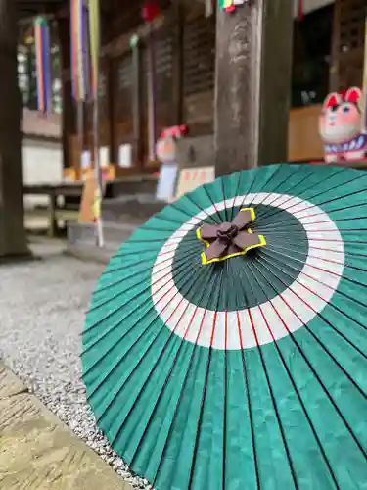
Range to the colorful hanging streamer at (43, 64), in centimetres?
435.5 centimetres or so.

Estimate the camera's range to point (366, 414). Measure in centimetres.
Somewhere near 175.3 centimetres.

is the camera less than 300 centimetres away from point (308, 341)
Yes

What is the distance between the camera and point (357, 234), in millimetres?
That's 1861 millimetres.

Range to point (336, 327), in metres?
1.800 metres or so.

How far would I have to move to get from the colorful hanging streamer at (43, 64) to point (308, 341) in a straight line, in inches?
About 135.0 inches apart.

